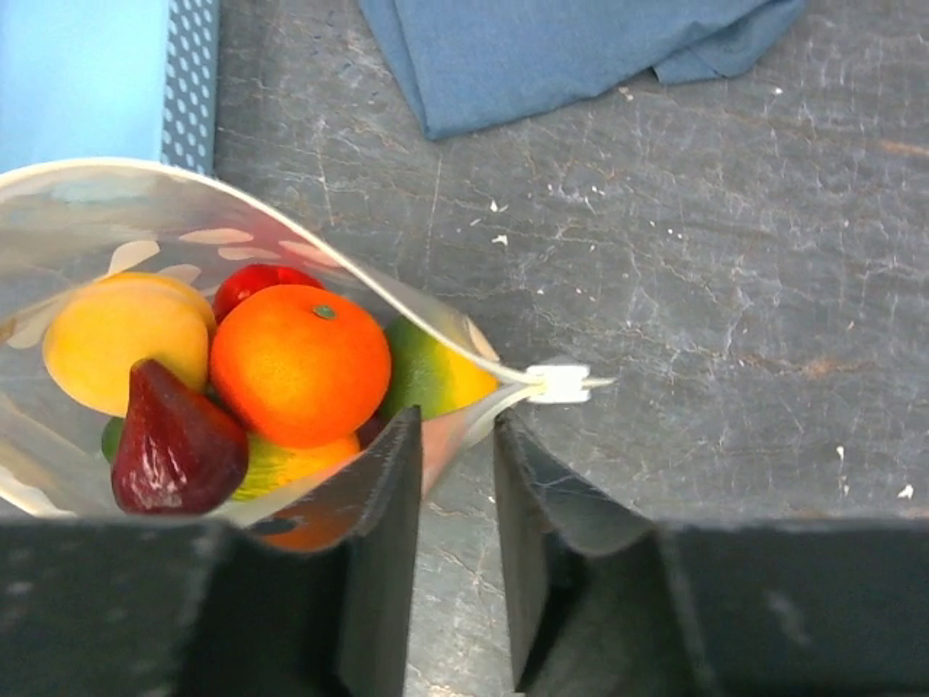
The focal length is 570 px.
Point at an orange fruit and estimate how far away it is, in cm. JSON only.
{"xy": [298, 356], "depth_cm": 21.7}
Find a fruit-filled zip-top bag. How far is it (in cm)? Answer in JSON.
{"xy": [201, 359], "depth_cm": 22.8}
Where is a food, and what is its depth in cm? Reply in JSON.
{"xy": [182, 453], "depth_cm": 19.5}
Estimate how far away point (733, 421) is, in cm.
37.6
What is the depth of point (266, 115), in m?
0.420
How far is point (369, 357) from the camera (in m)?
0.232
